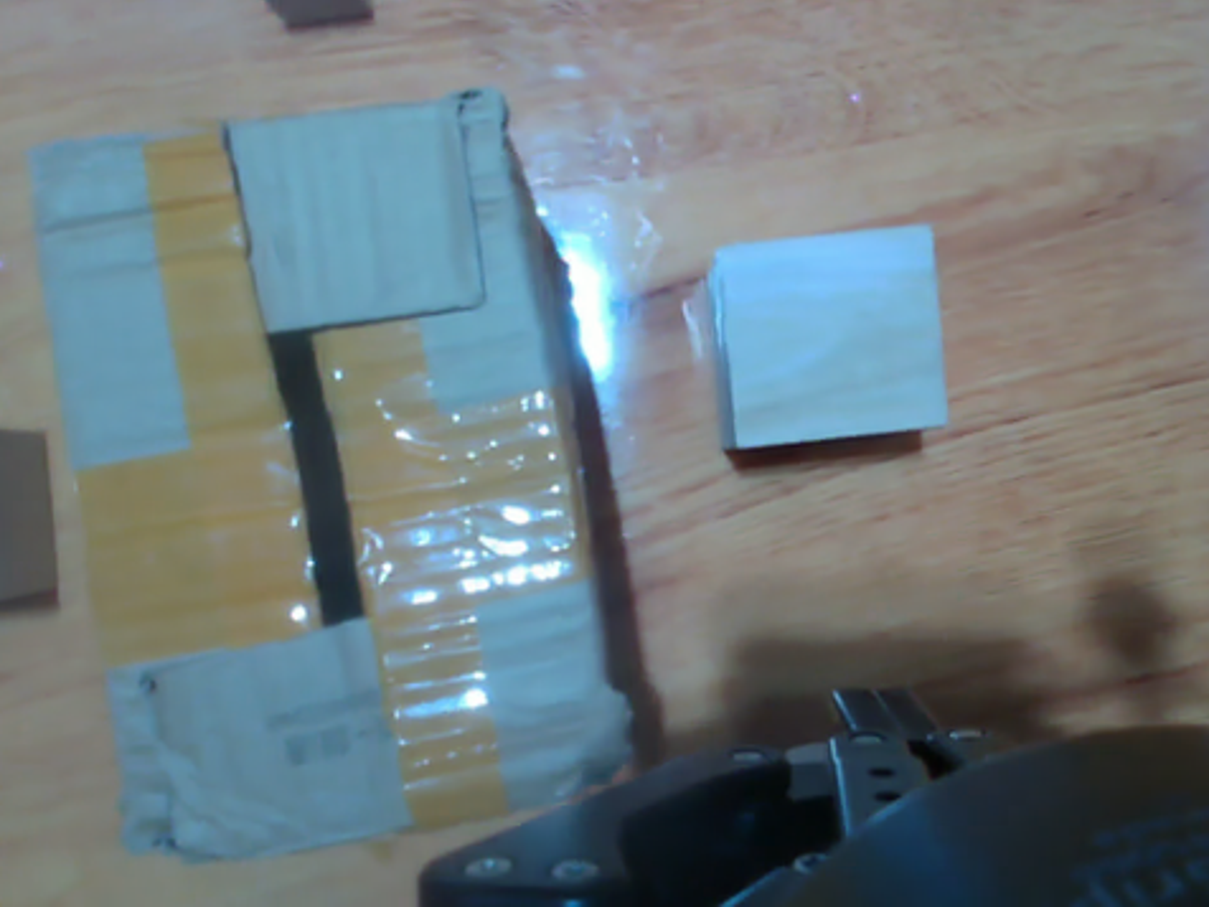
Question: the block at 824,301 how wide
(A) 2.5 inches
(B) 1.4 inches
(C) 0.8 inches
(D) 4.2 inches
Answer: (A)

